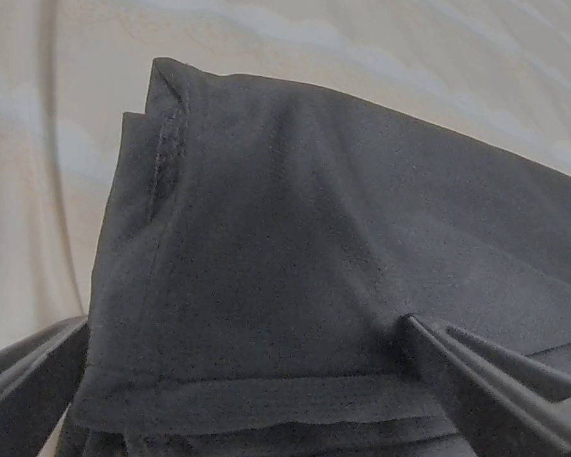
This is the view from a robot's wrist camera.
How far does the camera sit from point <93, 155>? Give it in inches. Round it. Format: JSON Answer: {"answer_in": 3}
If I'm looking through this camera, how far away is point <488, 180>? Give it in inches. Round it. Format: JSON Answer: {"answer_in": 5}
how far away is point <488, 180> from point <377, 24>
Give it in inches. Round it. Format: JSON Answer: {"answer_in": 4}
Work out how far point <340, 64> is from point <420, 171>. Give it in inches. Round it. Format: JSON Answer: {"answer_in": 2}
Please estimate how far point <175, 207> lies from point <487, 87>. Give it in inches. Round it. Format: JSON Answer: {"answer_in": 7}
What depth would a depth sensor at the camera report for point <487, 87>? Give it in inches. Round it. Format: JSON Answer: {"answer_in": 6}
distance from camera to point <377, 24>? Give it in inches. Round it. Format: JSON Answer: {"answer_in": 6}
